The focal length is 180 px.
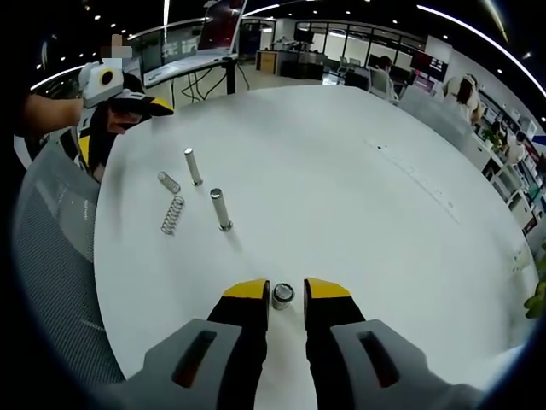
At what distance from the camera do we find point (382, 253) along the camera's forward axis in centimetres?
19.4

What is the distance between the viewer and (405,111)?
0.713 meters

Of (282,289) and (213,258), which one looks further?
(213,258)

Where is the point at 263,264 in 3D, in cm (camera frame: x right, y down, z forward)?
(-1.8, 6.6, 18.0)

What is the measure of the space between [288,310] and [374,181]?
245 millimetres

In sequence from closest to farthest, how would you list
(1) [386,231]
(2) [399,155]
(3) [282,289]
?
(3) [282,289] < (1) [386,231] < (2) [399,155]

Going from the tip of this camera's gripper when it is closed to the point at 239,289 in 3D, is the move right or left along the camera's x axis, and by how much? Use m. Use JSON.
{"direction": "left", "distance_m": 0.027}

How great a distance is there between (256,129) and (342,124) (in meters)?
0.229

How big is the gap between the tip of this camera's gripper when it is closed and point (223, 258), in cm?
8.5

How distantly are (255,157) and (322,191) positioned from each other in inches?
4.92

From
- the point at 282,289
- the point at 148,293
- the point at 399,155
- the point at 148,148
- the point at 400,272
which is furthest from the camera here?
the point at 399,155

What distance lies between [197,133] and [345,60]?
6.172 metres

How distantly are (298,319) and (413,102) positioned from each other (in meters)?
1.069

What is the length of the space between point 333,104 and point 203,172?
0.494 m

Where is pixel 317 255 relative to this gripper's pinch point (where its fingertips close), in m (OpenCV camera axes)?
(0.037, -0.002, 0.064)

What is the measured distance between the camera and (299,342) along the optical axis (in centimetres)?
12.8

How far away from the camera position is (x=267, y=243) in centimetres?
19.7

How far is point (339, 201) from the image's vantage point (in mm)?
246

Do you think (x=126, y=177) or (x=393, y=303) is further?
(x=126, y=177)

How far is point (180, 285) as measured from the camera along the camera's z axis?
15.3 cm

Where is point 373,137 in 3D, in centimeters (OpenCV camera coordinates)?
(23.4, -16.0, 39.6)

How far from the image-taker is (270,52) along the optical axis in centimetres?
370.0

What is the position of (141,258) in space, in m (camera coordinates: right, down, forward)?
(-0.169, 0.069, 0.163)

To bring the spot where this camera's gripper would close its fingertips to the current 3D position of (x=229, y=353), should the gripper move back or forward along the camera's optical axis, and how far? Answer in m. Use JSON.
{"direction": "back", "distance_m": 0.084}

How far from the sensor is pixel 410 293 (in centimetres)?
15.6

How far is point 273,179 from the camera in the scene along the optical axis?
0.264m
